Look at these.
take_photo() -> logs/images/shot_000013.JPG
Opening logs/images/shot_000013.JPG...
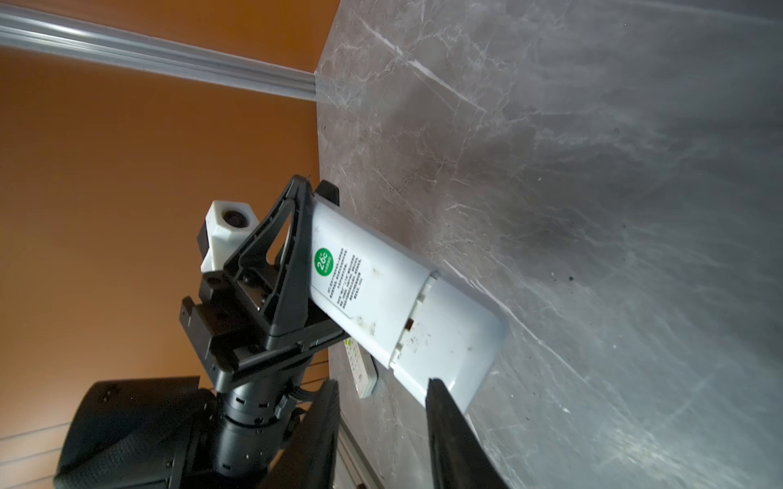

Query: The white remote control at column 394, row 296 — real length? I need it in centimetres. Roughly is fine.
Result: 10 cm
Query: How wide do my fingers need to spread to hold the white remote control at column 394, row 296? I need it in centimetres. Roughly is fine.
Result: 5 cm
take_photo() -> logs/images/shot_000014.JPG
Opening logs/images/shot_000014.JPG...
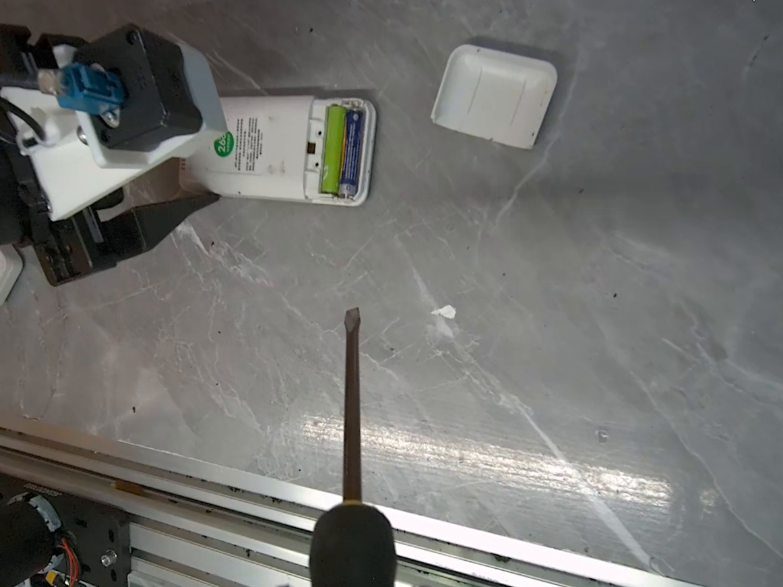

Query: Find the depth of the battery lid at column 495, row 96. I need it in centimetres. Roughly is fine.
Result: 23 cm
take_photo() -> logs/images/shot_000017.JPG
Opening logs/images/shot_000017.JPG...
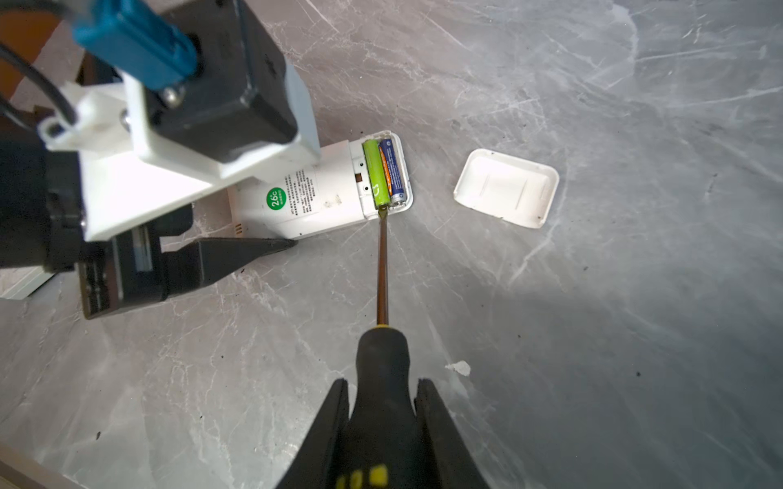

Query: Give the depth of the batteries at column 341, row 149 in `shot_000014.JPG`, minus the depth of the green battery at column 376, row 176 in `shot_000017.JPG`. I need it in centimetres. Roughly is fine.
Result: 7 cm
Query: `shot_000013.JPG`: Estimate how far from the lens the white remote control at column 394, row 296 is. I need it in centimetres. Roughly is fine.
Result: 13 cm
